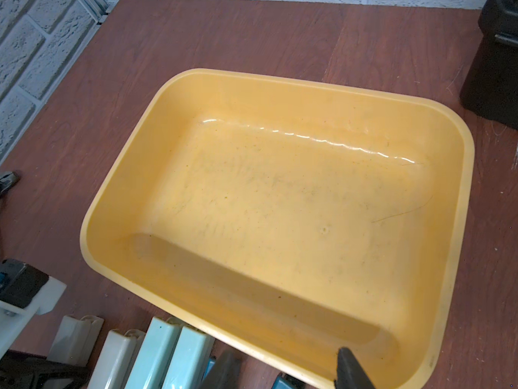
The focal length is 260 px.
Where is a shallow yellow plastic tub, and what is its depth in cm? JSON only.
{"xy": [275, 215], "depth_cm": 30.3}
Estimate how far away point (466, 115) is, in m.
0.304
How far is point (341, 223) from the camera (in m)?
0.286
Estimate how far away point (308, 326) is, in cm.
25.7
